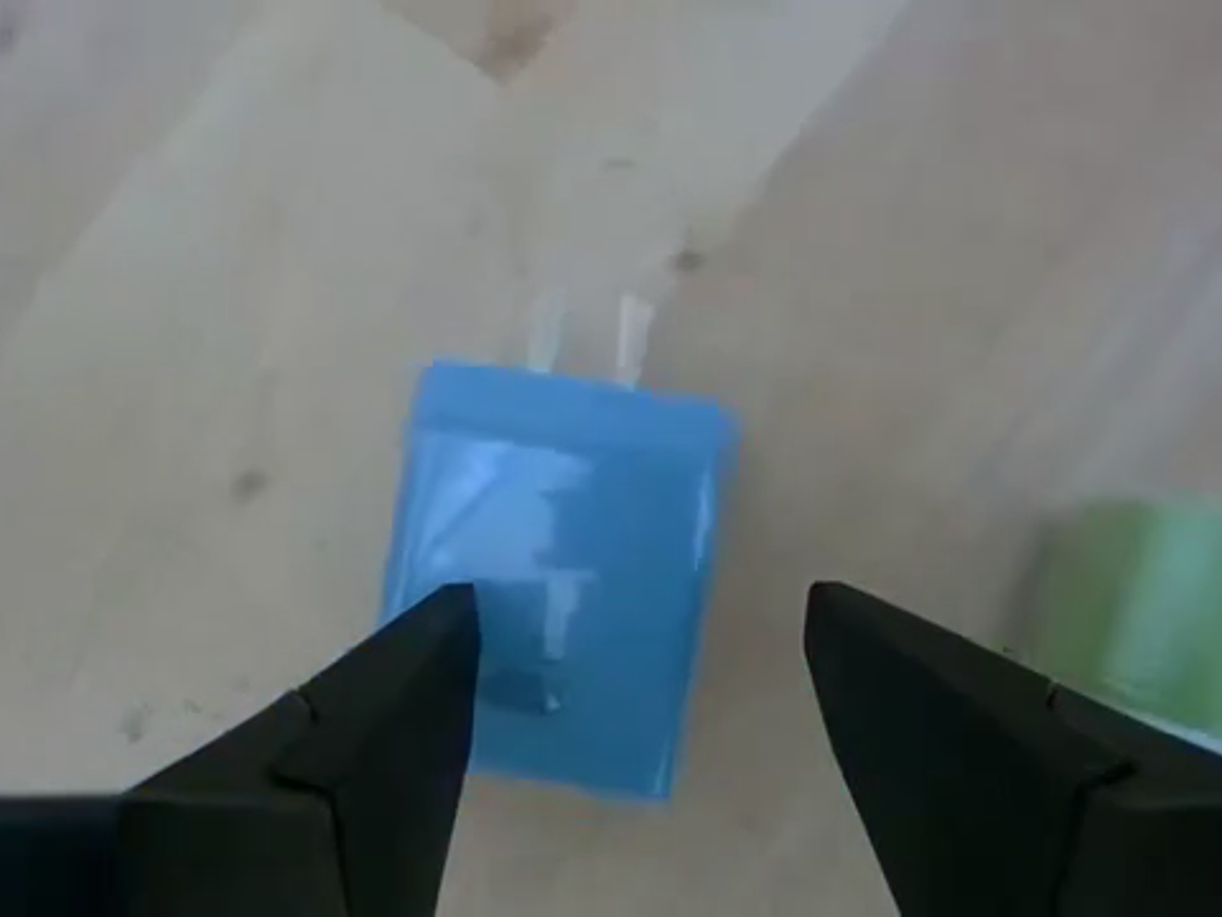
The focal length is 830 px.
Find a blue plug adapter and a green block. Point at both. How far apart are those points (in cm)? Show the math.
Blue plug adapter: at (556, 574), depth ≈ 11.8 cm
Green block: at (1179, 625), depth ≈ 11.2 cm
Gap across the image ≈ 8.6 cm
Depth gap = 11.8 − 11.2 = 0.6 cm
Straight-line distance = √(gap across the image² + depth gap²) = √(8.6² + 0.6²) = 8.6 cm
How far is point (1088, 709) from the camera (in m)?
0.07
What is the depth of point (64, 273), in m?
0.16
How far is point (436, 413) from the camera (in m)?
0.12
